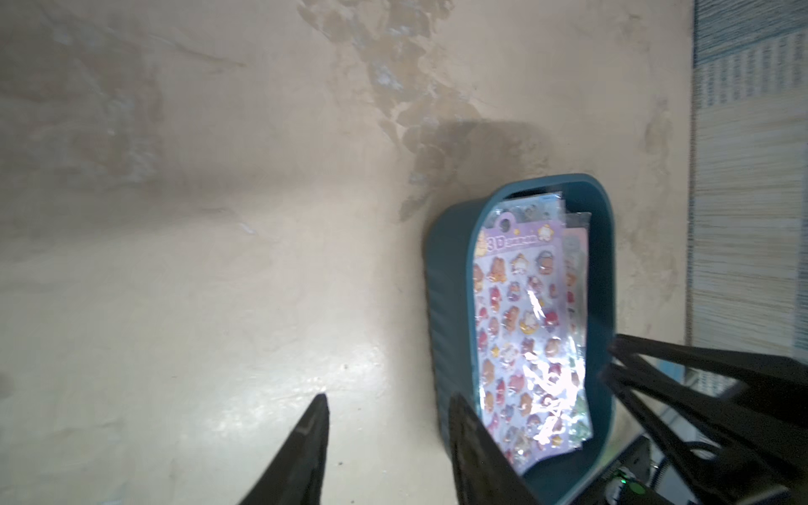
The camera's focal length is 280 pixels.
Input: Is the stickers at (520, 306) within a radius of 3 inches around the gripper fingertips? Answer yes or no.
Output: no
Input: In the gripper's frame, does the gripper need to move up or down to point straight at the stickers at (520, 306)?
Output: down
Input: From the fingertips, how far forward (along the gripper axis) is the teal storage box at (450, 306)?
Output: 3.8 inches
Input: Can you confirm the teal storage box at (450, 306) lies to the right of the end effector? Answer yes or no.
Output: yes
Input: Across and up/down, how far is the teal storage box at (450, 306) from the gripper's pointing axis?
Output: right by 1.7 inches and down by 1.5 inches
